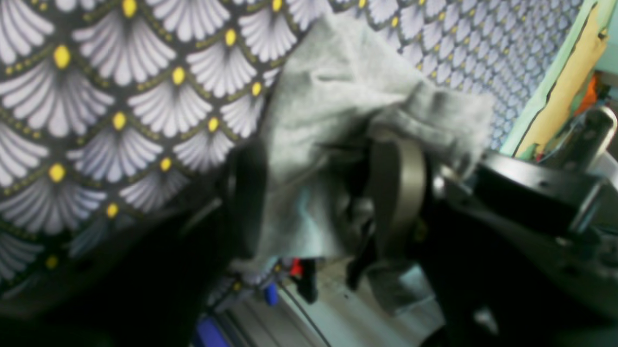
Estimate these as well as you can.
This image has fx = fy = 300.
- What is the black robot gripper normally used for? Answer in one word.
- Grasping
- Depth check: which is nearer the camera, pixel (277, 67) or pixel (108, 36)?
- Pixel (108, 36), I think.
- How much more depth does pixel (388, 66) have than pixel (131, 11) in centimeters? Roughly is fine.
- by 10 cm
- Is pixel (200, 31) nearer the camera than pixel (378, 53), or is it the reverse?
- Should be pixel (200, 31).
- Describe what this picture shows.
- A blurry dark gripper is close to a crumpled grey cloth lying on a dark surface patterned with white fans and yellow dots, with some colourful items at the edges.
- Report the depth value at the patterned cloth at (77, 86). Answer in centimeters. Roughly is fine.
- The camera is 10 cm from the patterned cloth at (77, 86).
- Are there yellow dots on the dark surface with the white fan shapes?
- Yes, there are.
